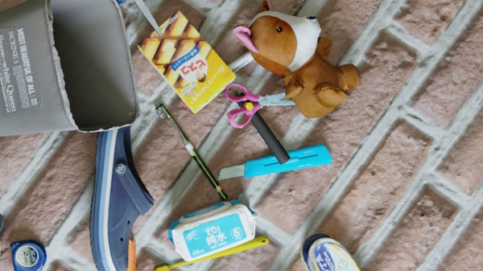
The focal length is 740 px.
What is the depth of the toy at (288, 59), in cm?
113.2
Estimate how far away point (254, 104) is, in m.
1.155
